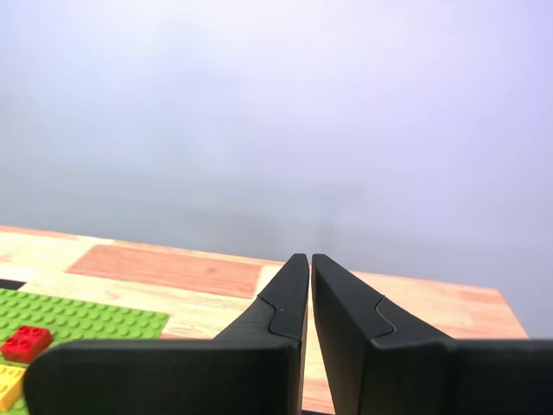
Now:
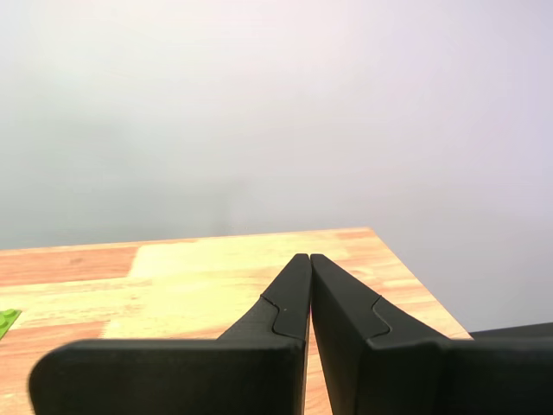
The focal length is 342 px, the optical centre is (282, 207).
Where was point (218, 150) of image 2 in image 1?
[338, 156]
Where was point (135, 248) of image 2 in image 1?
[259, 267]
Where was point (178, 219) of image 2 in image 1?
[289, 214]
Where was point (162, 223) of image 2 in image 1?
[274, 216]
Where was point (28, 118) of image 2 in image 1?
[177, 108]
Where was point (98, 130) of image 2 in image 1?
[232, 125]
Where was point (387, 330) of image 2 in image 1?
on the gripper
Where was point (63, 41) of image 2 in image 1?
[215, 42]
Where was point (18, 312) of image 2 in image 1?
[168, 316]
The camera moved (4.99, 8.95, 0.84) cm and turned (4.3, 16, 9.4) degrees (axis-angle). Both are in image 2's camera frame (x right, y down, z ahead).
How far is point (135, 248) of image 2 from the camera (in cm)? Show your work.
Match in image 1: (259, 267)
Lens distortion: small
With the camera's turn undone = (259, 267) rotated by (-4.3, -16, -9.4) degrees = (171, 310)
Shift in y = 310 - 248 = 62 px
Pixels from centre = 310 - 207 = 103 px
Depth = (focal length · move down - pixels from centre · move ahead) / shift = (342 · 8.95 - 103 · 0.84) / 62 = (3060.9 - 86.52) / 62 = 2974.38 / 62 = 48.0 cm
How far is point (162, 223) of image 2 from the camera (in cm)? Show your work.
Match in image 1: (274, 216)
Lens distortion: small
With the camera's turn undone = (274, 216) rotated by (-4.3, -16, -9.4) degrees = (179, 252)
Shift in y = 252 - 223 = 29 px
Pixels from centre = 252 - 207 = 45 px
Depth = (focal length · move down - pixels from centre · move ahead) / shift = (342 · 8.95 - 45 · 0.84) / 29 = (3060.9 - 37.8) / 29 = 3023.1 / 29 = 104.2 cm
